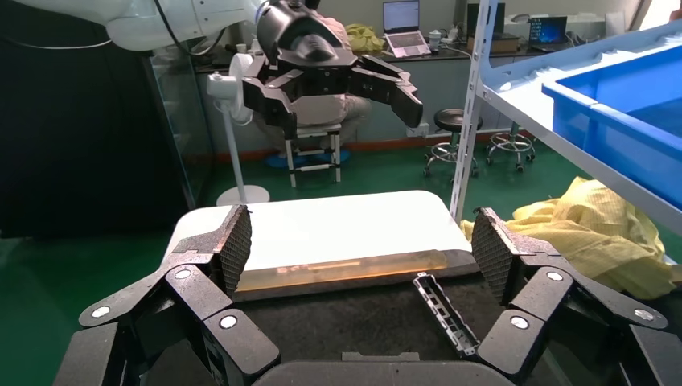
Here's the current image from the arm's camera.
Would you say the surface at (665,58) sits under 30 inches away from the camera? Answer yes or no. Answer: yes
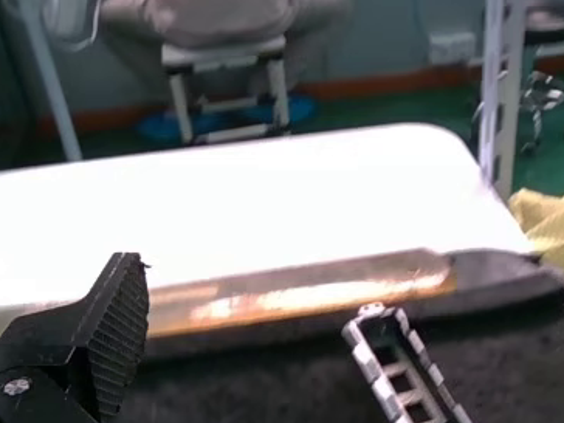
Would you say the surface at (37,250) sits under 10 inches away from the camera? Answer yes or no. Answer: no
